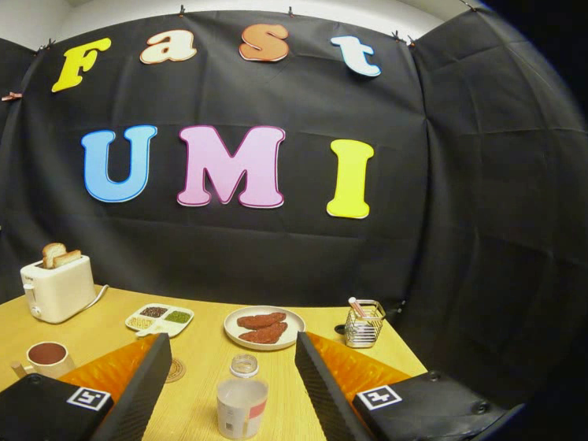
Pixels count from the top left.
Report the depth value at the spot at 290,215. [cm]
82.6 centimeters
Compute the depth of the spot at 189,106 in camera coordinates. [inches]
29.8 inches
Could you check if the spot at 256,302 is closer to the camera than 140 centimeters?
Yep
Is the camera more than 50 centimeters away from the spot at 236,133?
Yep
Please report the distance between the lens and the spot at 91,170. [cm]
70.3 centimeters
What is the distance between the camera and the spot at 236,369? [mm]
218 millimeters
